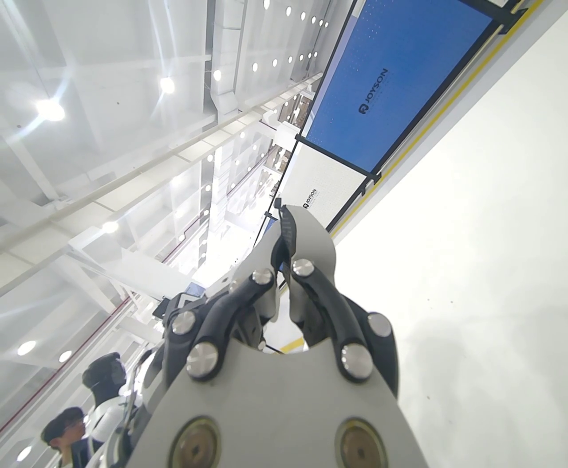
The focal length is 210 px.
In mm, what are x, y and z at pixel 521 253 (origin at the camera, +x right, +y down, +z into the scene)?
(197, 25, 169)

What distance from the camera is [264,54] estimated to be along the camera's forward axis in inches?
392.19

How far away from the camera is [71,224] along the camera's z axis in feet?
17.825

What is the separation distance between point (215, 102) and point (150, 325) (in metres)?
10.634

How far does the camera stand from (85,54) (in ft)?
17.767

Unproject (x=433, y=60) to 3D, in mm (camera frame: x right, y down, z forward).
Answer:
(1335, -1505, 1836)

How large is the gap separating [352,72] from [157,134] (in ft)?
28.216

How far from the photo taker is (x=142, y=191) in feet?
21.383

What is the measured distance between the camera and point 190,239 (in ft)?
31.274

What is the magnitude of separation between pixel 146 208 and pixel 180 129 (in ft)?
12.407

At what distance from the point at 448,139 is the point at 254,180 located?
34.958 ft

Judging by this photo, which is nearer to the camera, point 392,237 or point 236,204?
point 392,237

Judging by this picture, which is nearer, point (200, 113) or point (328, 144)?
point (328, 144)

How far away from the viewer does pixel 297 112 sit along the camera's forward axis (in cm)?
1166.6

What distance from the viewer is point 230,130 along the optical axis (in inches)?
370.71

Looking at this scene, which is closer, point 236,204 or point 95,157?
point 95,157

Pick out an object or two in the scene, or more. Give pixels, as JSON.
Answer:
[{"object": "thin black zip tie", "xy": [279, 205]}]

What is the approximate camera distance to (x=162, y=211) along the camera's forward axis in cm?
814.5
